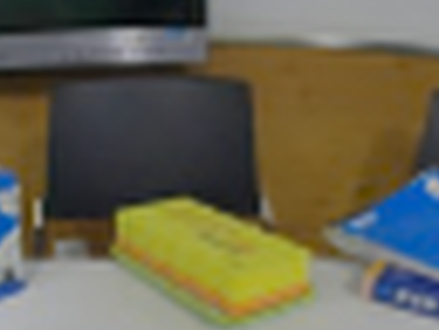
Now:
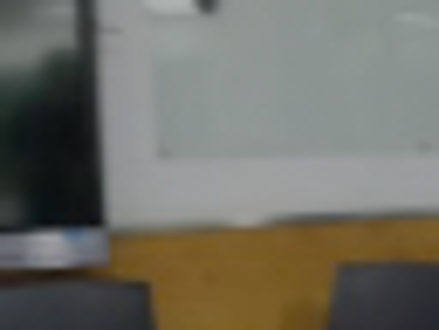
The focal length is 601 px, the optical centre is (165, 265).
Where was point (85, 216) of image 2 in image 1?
[187, 16]
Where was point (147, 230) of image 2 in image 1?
[245, 40]
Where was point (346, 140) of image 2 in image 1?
out of view
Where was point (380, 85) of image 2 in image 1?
out of view
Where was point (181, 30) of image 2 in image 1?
out of view
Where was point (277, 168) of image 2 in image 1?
out of view
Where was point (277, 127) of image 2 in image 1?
out of view
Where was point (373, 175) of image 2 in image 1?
out of view
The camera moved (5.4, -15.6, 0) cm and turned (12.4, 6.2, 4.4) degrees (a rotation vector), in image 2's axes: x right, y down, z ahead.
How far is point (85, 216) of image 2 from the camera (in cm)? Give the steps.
Same point in image 1: (187, 16)
Lens distortion: too large to triangulate
Estimated depth ≈ 135.3 cm
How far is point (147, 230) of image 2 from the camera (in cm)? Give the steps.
Same point in image 1: (245, 40)
Lens distortion: too large to triangulate
Estimated depth ≈ 148.7 cm
